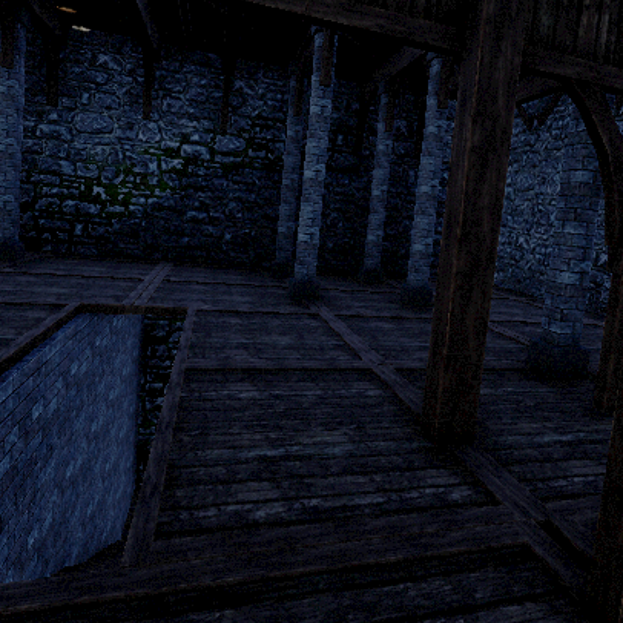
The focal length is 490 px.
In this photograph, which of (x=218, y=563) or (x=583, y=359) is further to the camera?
(x=583, y=359)

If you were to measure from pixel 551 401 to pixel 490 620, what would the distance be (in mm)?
3306

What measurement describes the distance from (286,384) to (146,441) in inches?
481

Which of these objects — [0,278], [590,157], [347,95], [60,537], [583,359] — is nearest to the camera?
[590,157]

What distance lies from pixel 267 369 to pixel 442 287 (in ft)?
7.71

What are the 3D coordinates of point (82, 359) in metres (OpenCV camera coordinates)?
(-3.33, 0.66, 7.95)

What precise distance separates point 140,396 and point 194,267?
180 inches

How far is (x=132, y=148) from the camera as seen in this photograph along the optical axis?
14111 millimetres

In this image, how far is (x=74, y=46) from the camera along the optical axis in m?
13.4

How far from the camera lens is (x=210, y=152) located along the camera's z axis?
570 inches

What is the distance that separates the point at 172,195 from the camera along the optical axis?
14.5 metres

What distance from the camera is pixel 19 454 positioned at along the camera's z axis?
5.62 metres

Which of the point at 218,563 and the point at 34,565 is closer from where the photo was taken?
the point at 218,563

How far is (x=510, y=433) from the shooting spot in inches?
162

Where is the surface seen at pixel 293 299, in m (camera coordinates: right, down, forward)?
(-0.29, -0.27, 9.71)

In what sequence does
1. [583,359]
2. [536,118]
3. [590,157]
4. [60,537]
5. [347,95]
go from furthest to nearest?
[347,95] > [536,118] > [60,537] > [583,359] > [590,157]

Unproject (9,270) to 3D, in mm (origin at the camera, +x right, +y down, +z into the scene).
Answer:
(-5726, -861, 10378)

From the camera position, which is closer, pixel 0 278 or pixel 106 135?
pixel 0 278

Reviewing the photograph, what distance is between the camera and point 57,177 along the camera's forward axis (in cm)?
1397

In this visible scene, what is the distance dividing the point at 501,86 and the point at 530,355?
3.87m

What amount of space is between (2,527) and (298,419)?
3252mm

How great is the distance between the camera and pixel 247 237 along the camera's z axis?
48.3ft

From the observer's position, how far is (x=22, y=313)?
7134 millimetres
